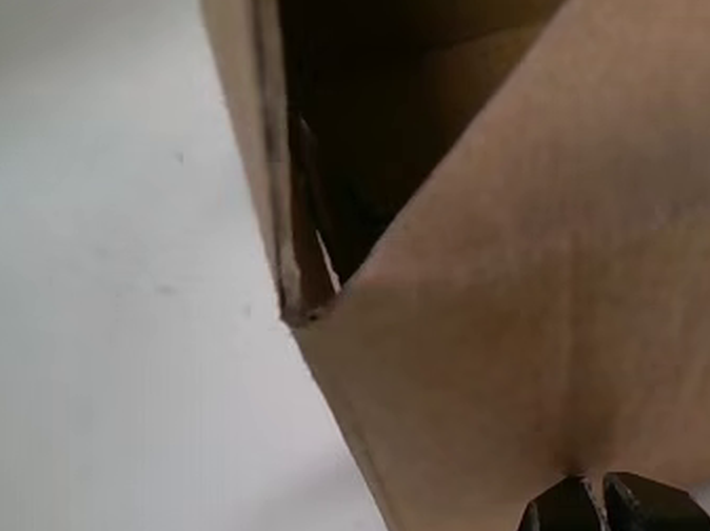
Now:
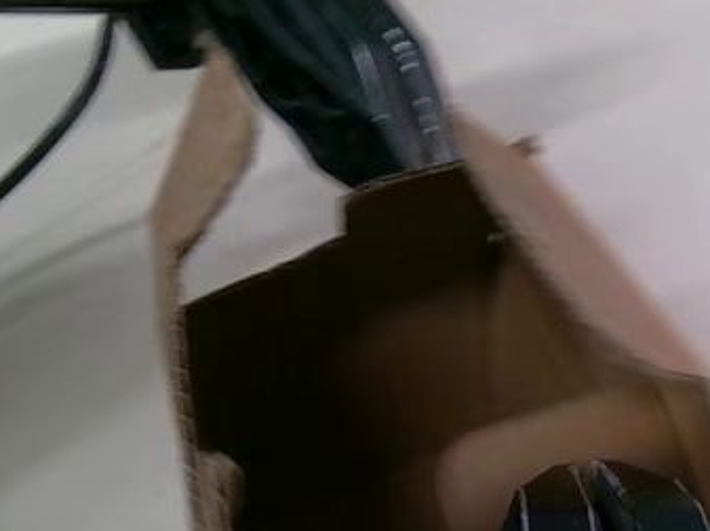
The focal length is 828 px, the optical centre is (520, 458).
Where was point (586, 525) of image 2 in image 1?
on the gripper
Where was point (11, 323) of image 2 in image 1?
out of view
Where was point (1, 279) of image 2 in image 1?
out of view
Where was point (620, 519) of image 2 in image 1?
on the gripper
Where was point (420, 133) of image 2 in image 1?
out of view
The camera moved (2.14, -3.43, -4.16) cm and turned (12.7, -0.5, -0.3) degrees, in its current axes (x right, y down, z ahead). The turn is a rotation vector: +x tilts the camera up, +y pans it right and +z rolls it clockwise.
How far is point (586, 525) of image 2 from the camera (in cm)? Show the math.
Same point in image 1: it moves with the camera, so can't triangulate
Depth by eye ≈ 7.5 cm
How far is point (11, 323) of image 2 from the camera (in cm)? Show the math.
Same point in image 1: out of view, so can't triangulate
Depth by eye ≈ 23.5 cm
